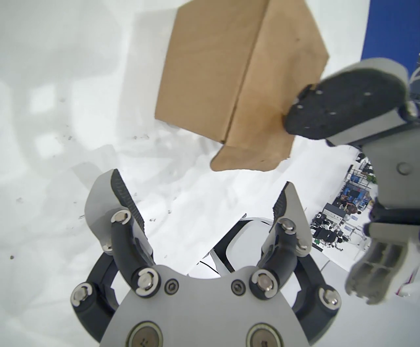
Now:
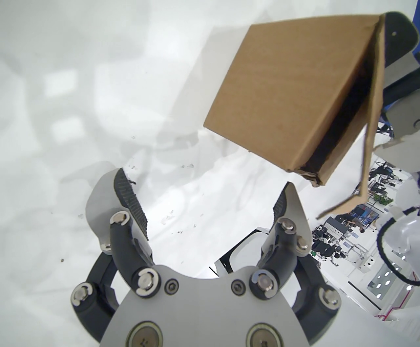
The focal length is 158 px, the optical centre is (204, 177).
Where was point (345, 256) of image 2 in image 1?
[348, 240]
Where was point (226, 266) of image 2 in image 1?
[223, 260]
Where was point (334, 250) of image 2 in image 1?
[336, 235]
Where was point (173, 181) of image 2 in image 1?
[128, 155]
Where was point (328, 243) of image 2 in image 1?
[329, 229]
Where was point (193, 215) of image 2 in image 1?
[164, 198]
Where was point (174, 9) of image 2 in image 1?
out of view
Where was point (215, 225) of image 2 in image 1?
[195, 210]
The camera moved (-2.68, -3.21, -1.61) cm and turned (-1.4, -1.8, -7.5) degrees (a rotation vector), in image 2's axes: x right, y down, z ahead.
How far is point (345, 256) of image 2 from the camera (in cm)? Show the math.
Same point in image 1: (348, 240)
Lens distortion: too large to triangulate
Depth ≈ 577.4 cm
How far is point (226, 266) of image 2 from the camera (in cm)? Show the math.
Same point in image 1: (223, 260)
Lens distortion: small
Without the rotation = (223, 260) rotated by (1.4, 1.8, 7.5) degrees = (217, 257)
Disparity in x = 217 - 226 = -9 px, too small to triangulate
Depth ≈ 48.7 cm
